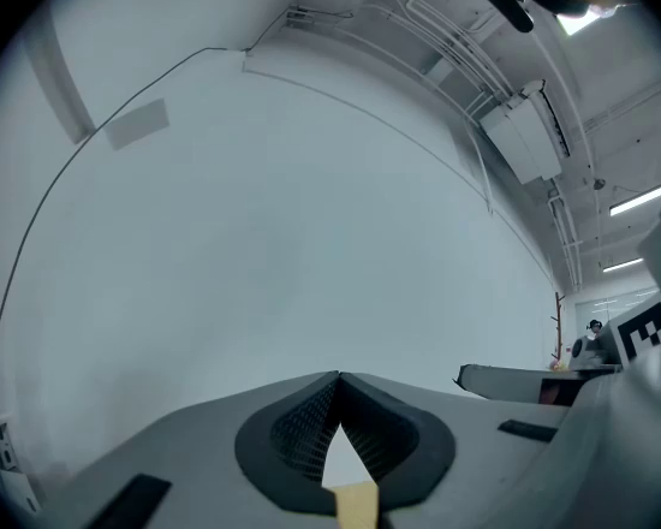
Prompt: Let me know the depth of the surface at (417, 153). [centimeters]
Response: 78.3 centimeters.

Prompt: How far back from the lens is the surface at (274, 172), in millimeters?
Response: 471 millimeters.

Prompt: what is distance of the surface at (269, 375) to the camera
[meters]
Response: 0.331 meters.

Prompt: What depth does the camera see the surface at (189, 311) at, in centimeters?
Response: 31.4 centimeters.

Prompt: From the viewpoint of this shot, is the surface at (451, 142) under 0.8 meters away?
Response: Nope.

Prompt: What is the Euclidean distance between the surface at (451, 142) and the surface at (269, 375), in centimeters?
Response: 166.9 centimeters.

